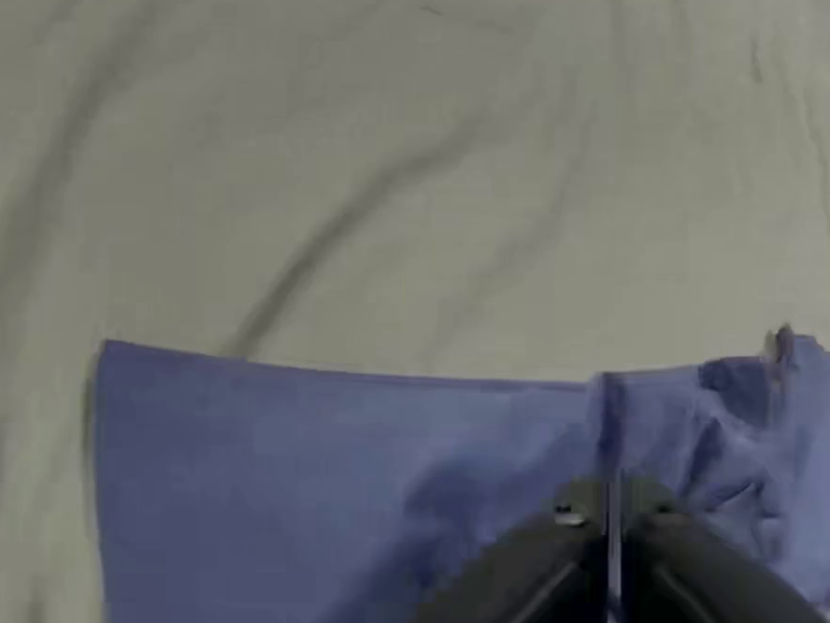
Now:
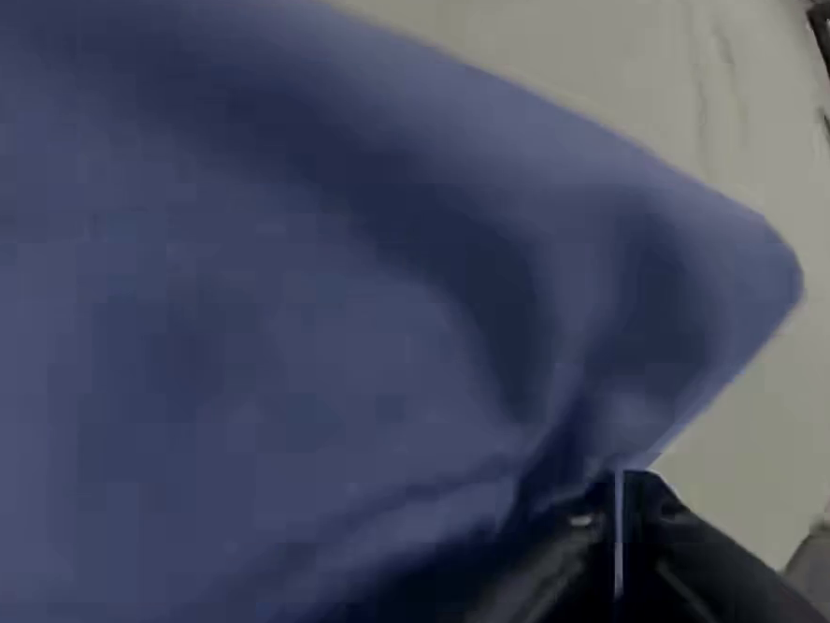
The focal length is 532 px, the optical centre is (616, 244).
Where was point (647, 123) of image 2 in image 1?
[801, 291]
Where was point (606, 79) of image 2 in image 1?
[773, 267]
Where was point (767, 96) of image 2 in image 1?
out of view
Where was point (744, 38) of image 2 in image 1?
out of view
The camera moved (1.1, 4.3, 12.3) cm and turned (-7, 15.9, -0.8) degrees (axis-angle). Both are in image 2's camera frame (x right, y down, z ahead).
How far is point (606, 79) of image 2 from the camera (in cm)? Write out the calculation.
Match in image 1: (773, 267)
Lens distortion: small
Corrected for the turn = (773, 267) rotated by (7, -15.9, 0.8) degrees = (621, 203)
Disparity in y = 203 - 79 = 124 px
Pixels from centre = 203 - 244 = -41 px
Depth = (focal length * move down - pixels from centre * move ahead) / disparity = (532 * 4.3 - (-41) * 12.3) / 124 = (2287.6 - (-504.3)) / 124 = 2791.9 / 124 = 22.5 cm
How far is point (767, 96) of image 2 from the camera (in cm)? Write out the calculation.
Match in image 1: out of view, so can't triangulate
Estimated depth ~ 43.5 cm
